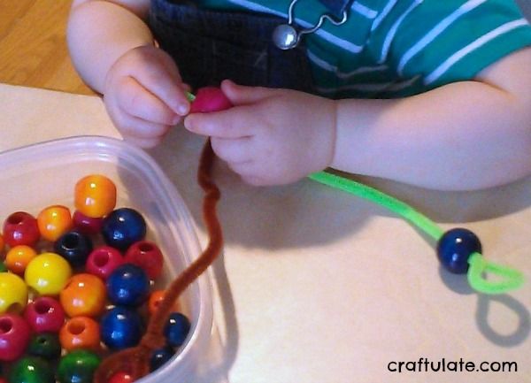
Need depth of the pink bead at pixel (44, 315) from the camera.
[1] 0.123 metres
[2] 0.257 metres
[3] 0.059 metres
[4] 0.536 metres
4
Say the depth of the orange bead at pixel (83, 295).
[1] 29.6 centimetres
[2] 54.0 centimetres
2
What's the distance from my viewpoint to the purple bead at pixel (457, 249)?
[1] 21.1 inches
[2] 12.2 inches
1
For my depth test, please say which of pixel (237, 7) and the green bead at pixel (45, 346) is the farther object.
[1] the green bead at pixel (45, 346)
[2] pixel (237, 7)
2
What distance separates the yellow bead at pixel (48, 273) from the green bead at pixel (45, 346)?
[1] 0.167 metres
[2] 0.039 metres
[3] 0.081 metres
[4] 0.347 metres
2
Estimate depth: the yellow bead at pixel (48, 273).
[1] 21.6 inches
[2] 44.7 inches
1
